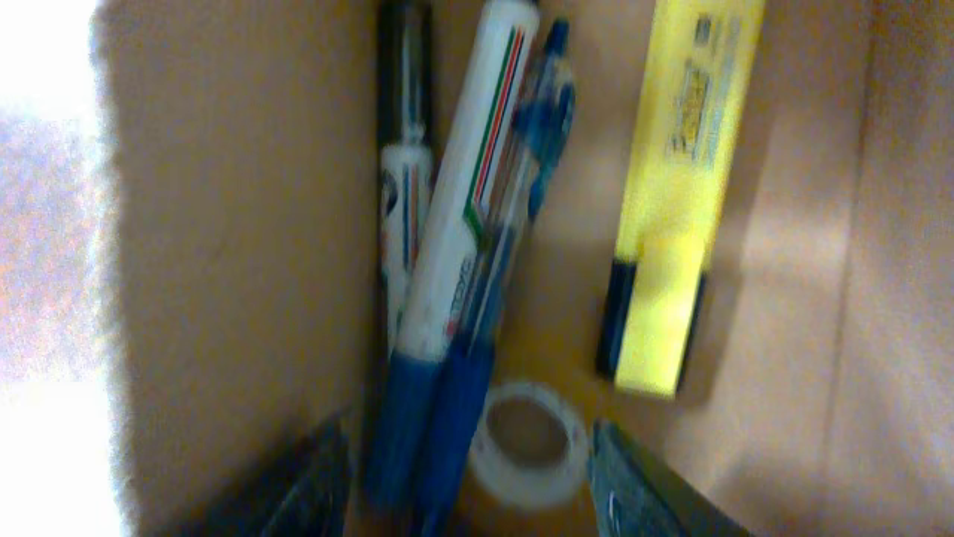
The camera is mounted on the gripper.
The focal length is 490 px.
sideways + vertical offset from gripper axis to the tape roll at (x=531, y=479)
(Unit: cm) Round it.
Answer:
2 right and 4 down
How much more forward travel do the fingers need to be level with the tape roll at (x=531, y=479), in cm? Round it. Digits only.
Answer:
3
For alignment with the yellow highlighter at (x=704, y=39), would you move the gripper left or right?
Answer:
right
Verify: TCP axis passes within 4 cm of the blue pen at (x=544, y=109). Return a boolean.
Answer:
False
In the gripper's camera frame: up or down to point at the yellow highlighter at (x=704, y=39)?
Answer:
up
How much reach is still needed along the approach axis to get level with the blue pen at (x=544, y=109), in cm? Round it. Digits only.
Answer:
6
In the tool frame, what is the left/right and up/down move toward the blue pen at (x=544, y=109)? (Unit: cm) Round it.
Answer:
2 right and 6 up
